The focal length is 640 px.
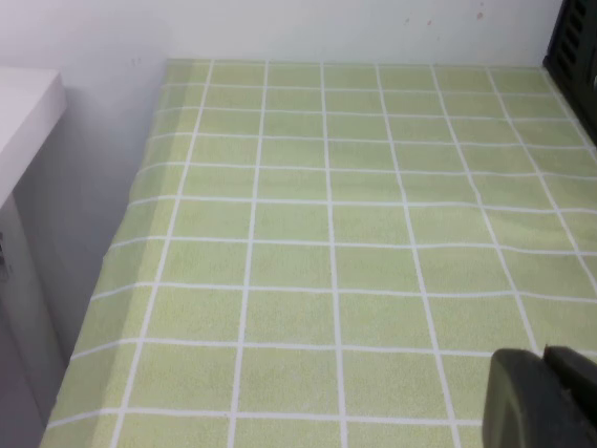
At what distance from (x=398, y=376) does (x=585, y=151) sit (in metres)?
0.264

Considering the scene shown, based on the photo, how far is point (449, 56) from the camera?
56.3 centimetres

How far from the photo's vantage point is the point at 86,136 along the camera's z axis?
0.598 metres

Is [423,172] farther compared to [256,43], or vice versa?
[256,43]

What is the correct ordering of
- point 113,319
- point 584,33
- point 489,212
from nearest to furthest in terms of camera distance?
point 113,319
point 489,212
point 584,33

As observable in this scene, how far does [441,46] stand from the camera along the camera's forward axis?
0.558 m

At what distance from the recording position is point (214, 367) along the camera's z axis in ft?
0.965

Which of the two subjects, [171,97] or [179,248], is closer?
[179,248]

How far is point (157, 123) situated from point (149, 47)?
0.112 m

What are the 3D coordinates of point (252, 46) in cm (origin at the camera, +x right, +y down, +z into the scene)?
(-4.0, -15.2, 55.0)

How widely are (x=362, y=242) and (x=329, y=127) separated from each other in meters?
0.134

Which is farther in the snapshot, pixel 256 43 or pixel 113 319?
pixel 256 43

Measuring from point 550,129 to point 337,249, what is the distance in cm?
22.6

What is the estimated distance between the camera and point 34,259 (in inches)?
26.84

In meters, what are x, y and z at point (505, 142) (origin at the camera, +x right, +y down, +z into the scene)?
(0.151, -0.060, 0.471)

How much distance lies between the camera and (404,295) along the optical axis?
0.338 m

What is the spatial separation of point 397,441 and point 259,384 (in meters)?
0.065

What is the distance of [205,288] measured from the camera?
335 millimetres

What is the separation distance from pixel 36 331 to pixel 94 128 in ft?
0.759

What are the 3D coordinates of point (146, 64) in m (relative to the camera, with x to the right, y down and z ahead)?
(-0.131, -0.138, 0.556)

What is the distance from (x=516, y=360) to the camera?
0.107 m

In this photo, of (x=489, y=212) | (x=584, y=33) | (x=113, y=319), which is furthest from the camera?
(x=584, y=33)

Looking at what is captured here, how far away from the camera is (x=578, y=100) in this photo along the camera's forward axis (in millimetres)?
504
